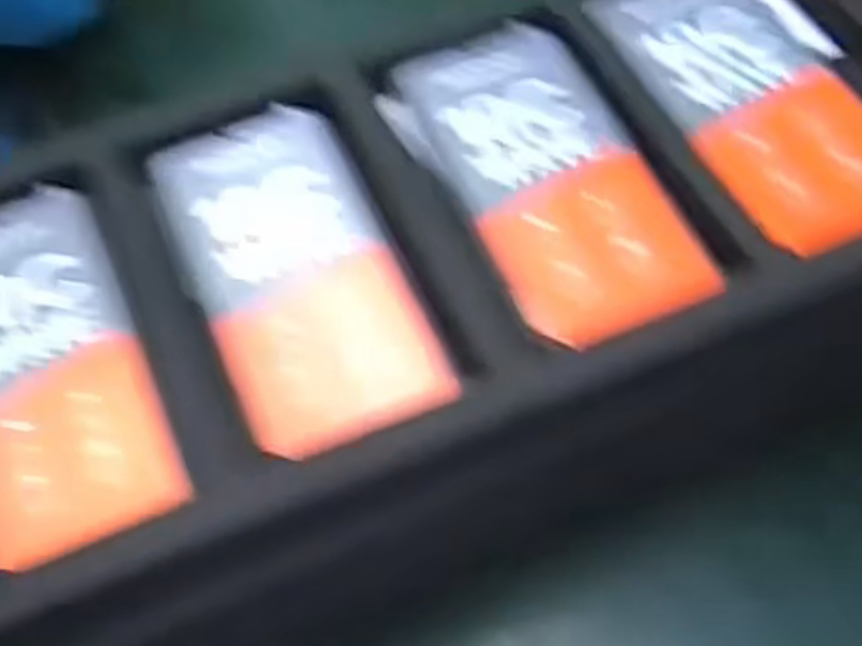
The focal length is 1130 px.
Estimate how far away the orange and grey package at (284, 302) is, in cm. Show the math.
Opposite edges: (235, 121), (368, 435)
True span ≈ 14.4 cm
Span in the image = √((368 − 235)² + (435 − 121)²) = 341 px
Depth = focal length × true span ÷ span in the image = 1130 × 14.4 ÷ 341 = 47.7 cm
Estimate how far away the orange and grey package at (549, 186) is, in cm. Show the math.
Opposite edges: (452, 48), (644, 325)
True span ≈ 14.8 cm
Span in the image = √((644 − 452)² + (325 − 48)²) = 337 px
Depth = focal length × true span ÷ span in the image = 1130 × 14.8 ÷ 337 = 49.6 cm
